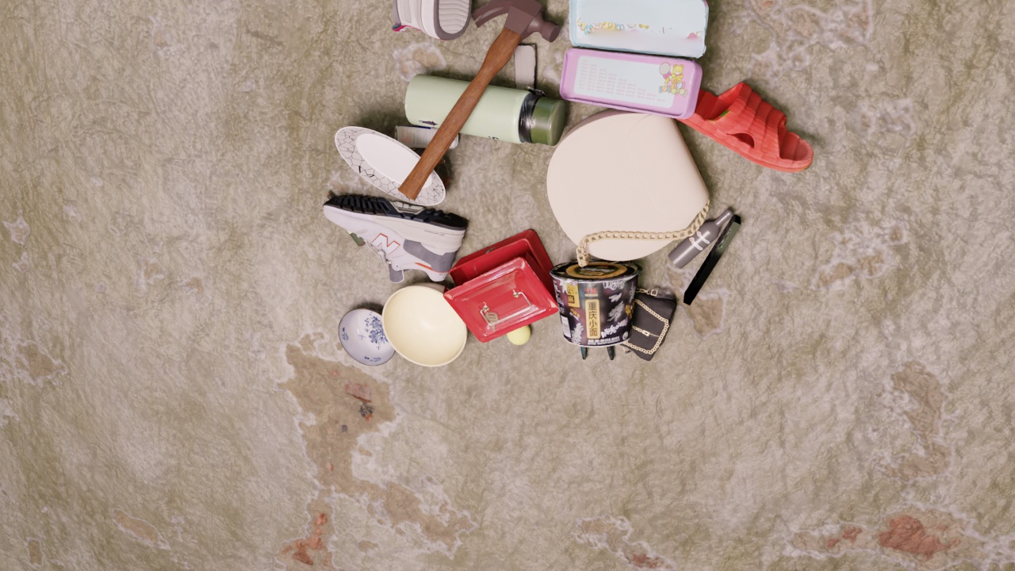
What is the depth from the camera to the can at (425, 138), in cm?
111.5
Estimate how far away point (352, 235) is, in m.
1.227
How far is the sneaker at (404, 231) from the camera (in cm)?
119.8
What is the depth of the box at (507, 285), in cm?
117.9
